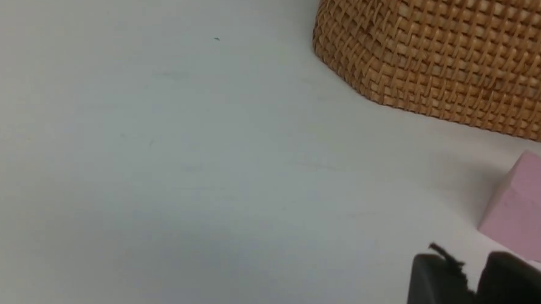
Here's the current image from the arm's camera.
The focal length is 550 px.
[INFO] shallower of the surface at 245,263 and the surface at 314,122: surface at 245,263
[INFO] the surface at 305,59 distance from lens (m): 0.35
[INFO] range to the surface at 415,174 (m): 0.30
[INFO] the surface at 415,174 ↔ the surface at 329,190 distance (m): 0.05
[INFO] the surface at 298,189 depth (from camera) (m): 0.27
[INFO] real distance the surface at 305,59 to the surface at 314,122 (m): 0.06
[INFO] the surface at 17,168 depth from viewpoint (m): 0.25
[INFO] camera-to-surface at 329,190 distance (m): 0.28
